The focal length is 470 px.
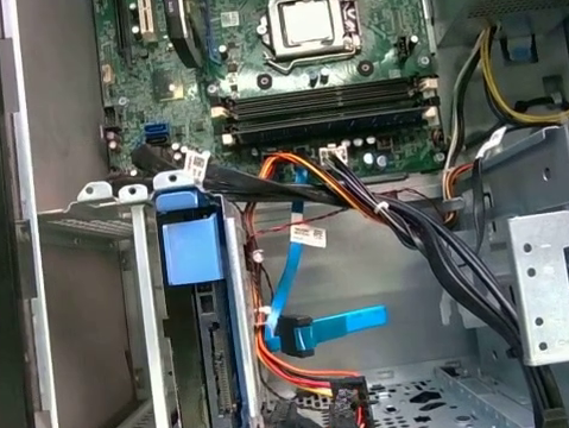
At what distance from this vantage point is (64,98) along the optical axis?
291 millimetres

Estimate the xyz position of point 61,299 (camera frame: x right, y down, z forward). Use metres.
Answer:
(-0.120, 0.046, 0.250)

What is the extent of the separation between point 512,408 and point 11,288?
0.817 ft

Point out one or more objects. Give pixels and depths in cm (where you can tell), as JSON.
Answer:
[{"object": "blue data cable", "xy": [322, 326]}, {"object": "disk", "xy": [203, 352], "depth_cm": 19.8}]

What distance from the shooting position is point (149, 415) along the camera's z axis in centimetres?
26.8

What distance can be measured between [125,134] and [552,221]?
28.1 cm

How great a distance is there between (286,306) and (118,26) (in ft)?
0.781

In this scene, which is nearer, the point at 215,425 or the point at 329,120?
the point at 215,425

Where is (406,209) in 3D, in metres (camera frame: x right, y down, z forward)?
(0.073, -0.002, 0.282)

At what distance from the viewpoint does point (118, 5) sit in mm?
348

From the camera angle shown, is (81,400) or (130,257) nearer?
(81,400)

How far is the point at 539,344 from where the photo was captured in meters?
0.186

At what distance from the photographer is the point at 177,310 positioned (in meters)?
0.199

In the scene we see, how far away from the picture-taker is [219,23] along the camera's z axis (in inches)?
14.05

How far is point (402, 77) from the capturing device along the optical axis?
1.126ft

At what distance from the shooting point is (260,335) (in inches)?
10.26

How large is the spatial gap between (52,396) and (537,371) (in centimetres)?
20.5

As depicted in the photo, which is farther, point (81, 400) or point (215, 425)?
point (81, 400)
